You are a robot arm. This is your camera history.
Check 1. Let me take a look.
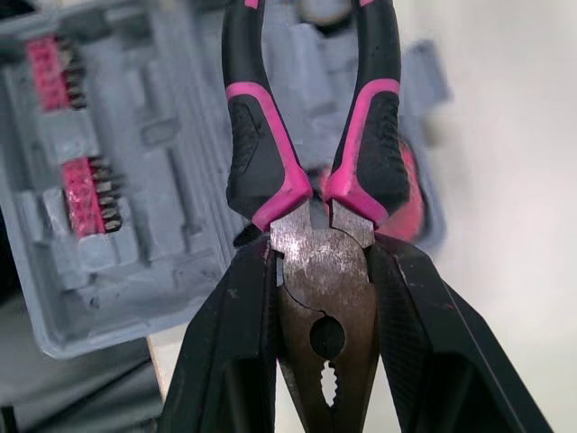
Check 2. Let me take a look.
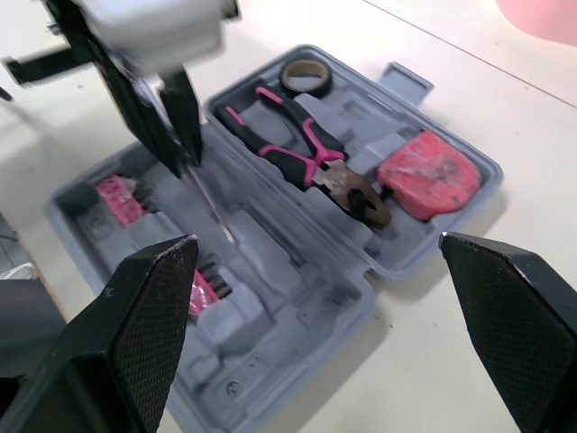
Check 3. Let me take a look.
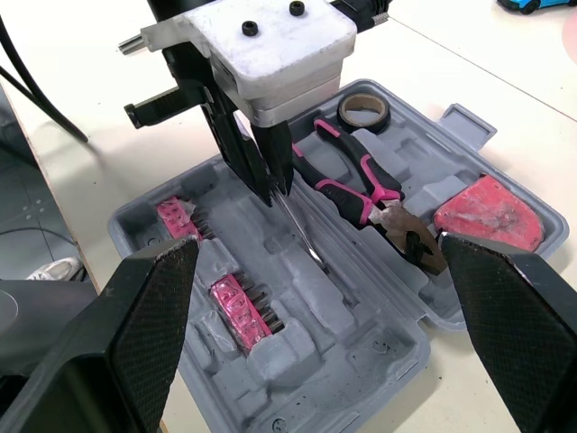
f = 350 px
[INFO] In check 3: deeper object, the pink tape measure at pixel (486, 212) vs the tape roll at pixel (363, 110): the tape roll
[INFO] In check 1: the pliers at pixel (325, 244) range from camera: 8.8 centimetres
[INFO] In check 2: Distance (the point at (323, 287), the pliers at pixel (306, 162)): 8.6 centimetres
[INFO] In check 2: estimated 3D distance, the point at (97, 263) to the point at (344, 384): 16.3 centimetres
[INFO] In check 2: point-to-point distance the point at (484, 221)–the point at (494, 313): 18.3 centimetres
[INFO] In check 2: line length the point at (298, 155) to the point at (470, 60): 20.4 centimetres
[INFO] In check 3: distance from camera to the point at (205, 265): 23.4 centimetres
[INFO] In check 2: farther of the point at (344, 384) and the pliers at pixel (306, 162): the pliers at pixel (306, 162)
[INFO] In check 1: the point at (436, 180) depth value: 22.6 centimetres
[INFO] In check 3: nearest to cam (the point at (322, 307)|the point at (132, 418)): the point at (132, 418)
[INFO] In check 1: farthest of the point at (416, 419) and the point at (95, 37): the point at (95, 37)
